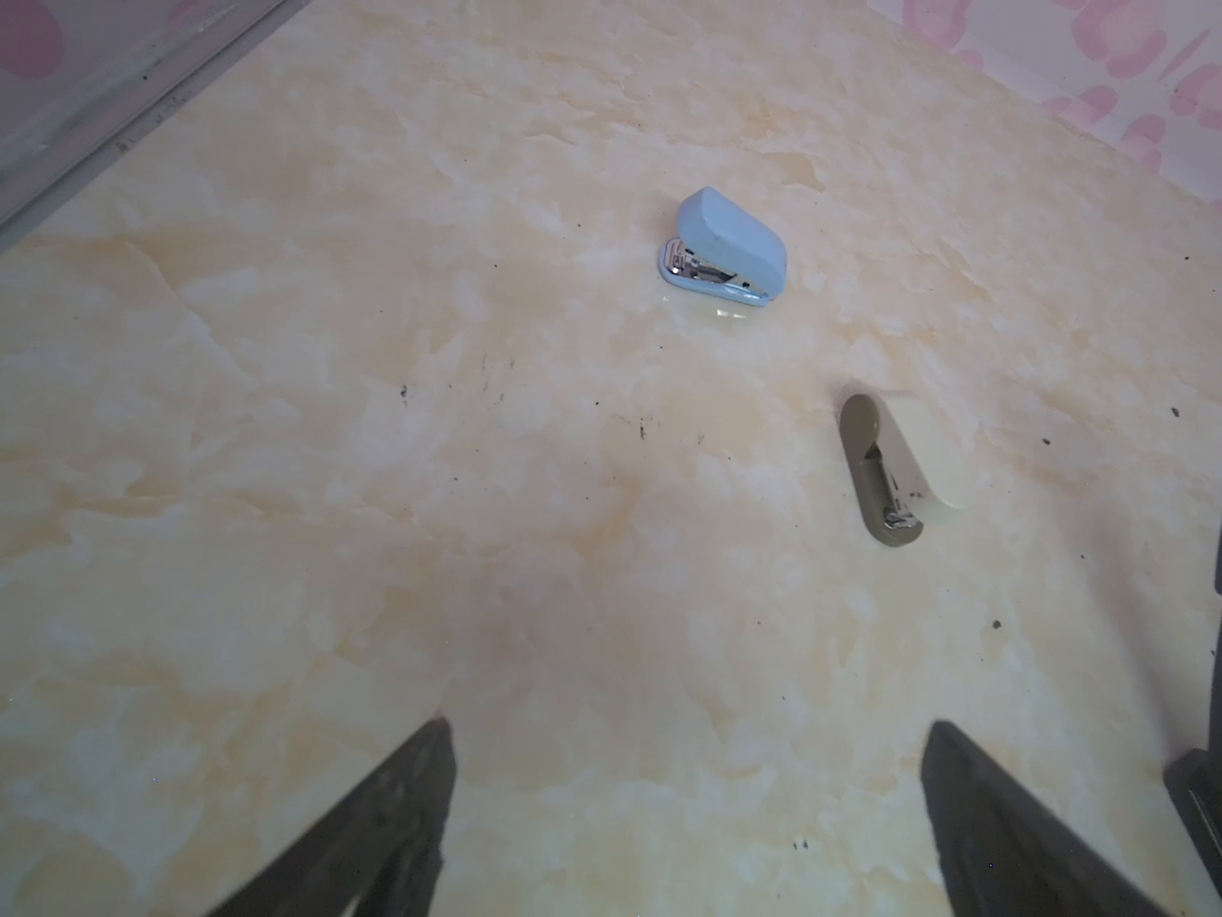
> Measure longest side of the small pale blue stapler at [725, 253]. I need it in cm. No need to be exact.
Approximately 6 cm.
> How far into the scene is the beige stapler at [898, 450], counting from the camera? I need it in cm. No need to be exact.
Approximately 22 cm.
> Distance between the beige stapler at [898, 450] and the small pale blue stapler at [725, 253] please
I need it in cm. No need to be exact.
Approximately 11 cm.
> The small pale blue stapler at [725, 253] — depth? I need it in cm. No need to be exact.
Approximately 24 cm.
